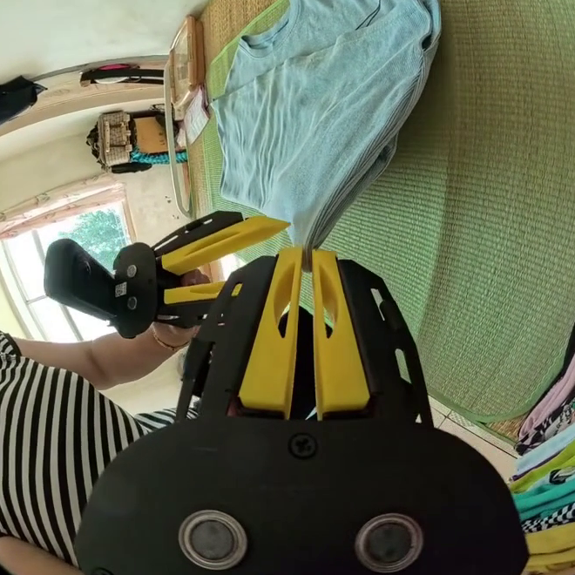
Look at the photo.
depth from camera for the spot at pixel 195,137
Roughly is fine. Approximately 104 cm.
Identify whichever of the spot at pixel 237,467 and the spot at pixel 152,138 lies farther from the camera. The spot at pixel 152,138.
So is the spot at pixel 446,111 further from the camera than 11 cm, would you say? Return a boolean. True
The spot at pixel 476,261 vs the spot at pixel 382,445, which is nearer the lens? The spot at pixel 382,445.
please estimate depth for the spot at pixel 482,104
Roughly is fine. Approximately 17 cm.
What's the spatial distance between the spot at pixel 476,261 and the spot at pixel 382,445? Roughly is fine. Approximately 31 cm.
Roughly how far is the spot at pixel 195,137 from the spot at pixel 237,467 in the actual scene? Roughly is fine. Approximately 135 cm.
